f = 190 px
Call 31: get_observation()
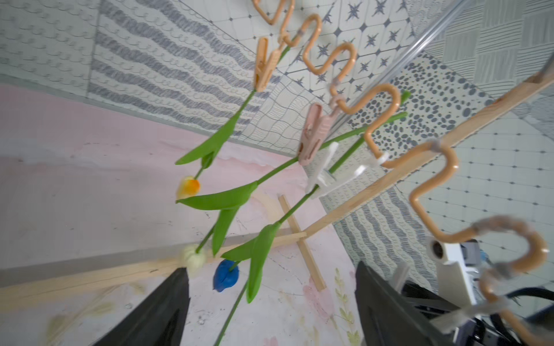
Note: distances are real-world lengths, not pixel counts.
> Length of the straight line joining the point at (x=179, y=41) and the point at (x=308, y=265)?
0.614m
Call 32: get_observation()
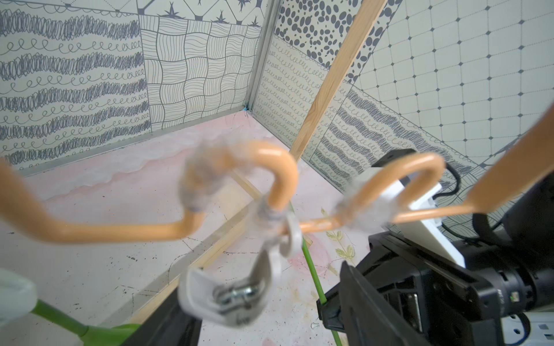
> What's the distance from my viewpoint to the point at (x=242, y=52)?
0.648m
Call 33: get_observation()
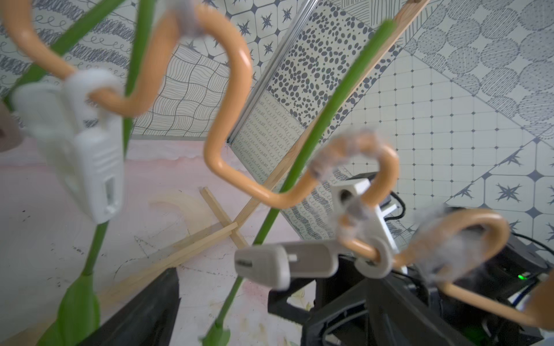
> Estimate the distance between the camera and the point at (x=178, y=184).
0.524m
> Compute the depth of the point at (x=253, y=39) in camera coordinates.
0.625m
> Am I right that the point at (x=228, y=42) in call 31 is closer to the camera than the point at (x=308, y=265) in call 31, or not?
yes
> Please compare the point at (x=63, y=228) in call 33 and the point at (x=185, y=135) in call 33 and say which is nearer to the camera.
the point at (x=63, y=228) in call 33
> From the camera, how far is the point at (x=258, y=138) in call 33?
0.838m
